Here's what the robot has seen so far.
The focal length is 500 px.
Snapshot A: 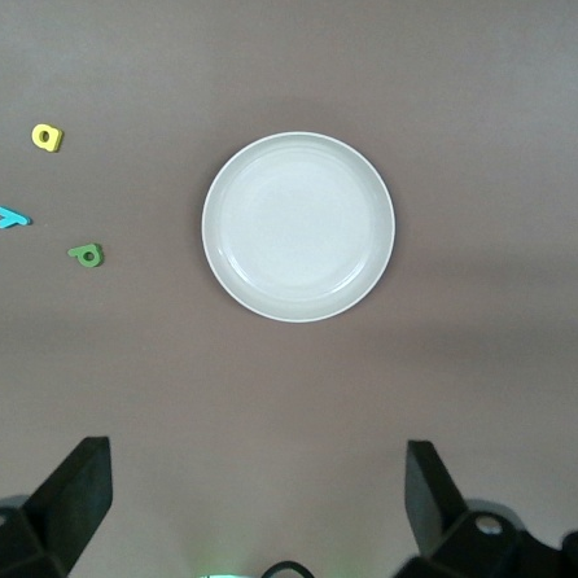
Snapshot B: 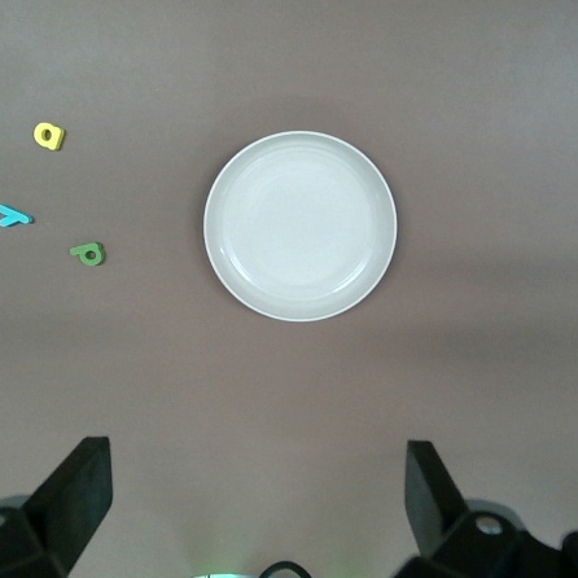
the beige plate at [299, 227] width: 19.9 cm.
